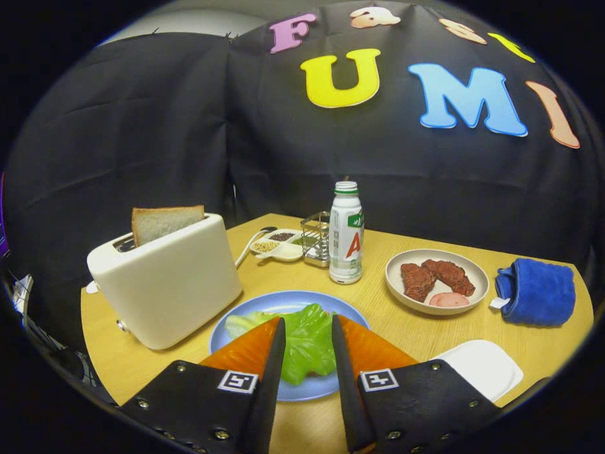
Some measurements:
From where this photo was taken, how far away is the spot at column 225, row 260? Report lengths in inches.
12.6 in.
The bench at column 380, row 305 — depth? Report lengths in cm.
31.5 cm.
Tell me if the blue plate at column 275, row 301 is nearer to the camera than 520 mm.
Yep.
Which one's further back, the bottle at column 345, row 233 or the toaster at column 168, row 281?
The bottle.
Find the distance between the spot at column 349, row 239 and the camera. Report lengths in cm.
35.5 cm.
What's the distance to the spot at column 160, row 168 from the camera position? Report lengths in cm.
76.9 cm.
